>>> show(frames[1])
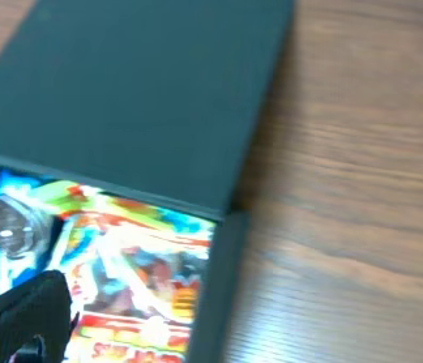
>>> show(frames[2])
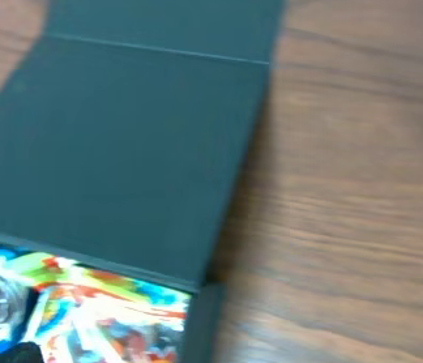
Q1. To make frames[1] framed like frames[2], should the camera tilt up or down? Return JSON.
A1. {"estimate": "up"}

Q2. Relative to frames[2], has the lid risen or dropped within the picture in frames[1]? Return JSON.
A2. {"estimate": "risen"}

